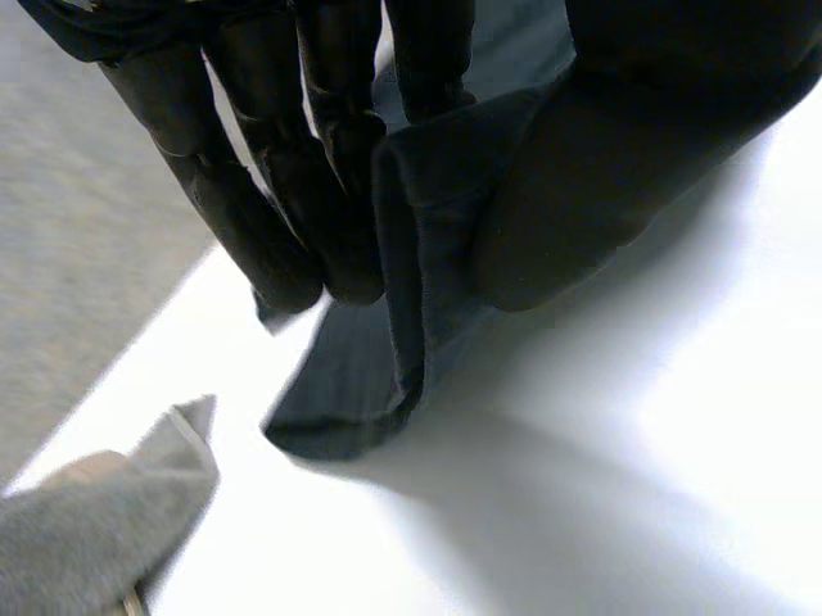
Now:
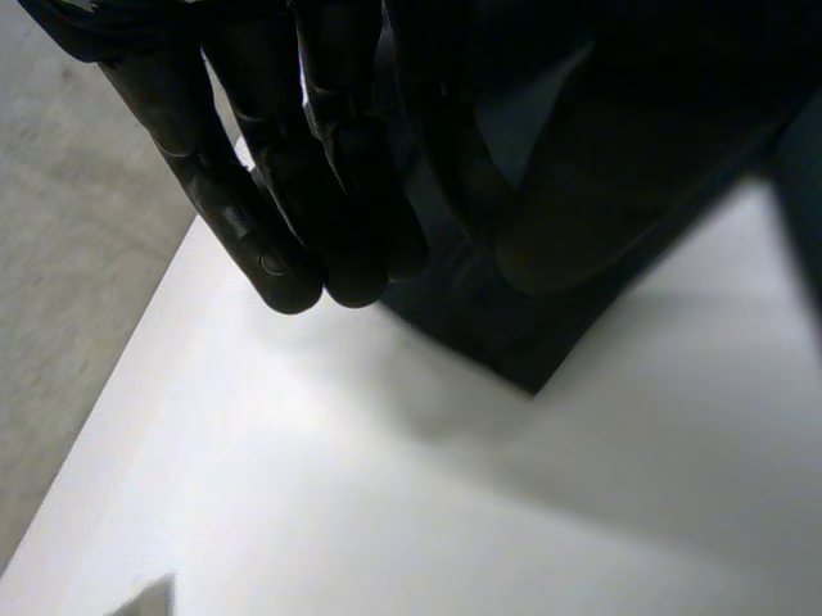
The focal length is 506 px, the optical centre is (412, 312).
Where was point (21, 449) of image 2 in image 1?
[116, 315]
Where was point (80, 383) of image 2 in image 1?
[162, 282]
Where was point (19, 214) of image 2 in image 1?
[153, 159]
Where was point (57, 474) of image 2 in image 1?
[134, 338]
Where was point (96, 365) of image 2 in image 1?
[175, 272]
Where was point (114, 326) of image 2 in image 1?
[193, 249]
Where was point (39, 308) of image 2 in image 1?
[149, 225]
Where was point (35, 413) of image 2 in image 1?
[130, 294]
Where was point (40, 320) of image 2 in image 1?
[148, 233]
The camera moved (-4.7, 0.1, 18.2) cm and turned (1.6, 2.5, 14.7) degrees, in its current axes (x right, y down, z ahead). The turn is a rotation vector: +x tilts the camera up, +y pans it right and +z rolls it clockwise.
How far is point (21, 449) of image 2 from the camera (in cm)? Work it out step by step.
Same point in image 1: (116, 315)
Lens distortion: small
Without the rotation = (116, 315) rotated by (-1.6, -2.5, -14.7) degrees = (98, 409)
Disparity in x = 98 − 21 = 77 px
Pixels from centre = 98 − 412 = -314 px
Depth = (focal length × move right − pixels from centre × move ahead) / disparity = (506 × (-4.7) − (-314) × 18.2) / 77 = (-2378.2 − (-5714.8)) / 77 = 3336.6 / 77 = 43.3 cm
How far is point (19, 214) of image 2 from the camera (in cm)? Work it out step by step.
Same point in image 1: (153, 159)
Lens distortion: small
Without the rotation = (153, 159) rotated by (-1.6, -2.5, -14.7) degrees = (97, 245)
Disparity in x = 97 − 19 = 78 px
Pixels from centre = 97 − 412 = -315 px
Depth = (focal length × move right − pixels from centre × move ahead) / disparity = (506 × (-4.7) − (-315) × 18.2) / 78 = (-2378.2 − (-5733)) / 78 = 3354.8 / 78 = 43.0 cm
